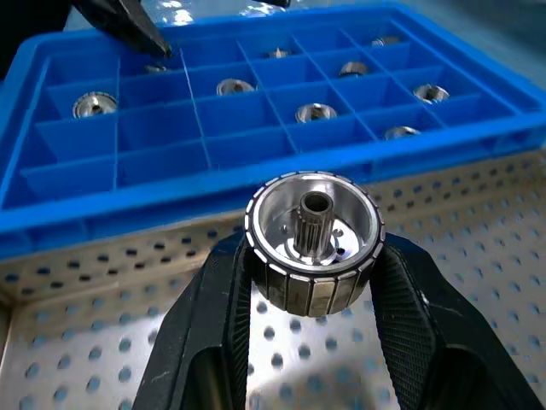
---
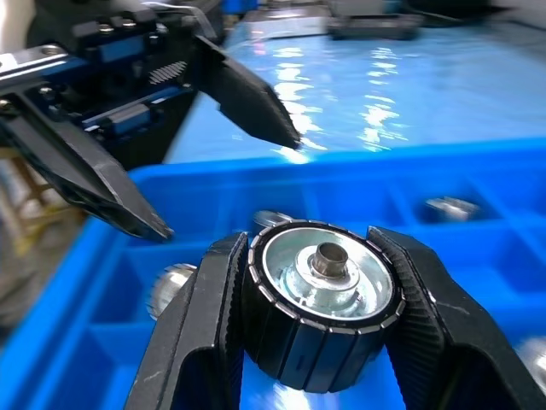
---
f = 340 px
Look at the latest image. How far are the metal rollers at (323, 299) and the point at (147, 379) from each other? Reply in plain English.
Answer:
Roughly 1.4 inches in a straight line.
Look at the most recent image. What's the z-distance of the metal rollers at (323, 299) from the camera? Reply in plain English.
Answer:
Estimated at 2.7 inches.
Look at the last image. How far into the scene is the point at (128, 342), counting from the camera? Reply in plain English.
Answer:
5.9 inches, roughly.
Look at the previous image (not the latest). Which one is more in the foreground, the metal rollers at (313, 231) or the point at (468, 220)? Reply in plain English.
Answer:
It looks like the metal rollers at (313, 231) is nearer.
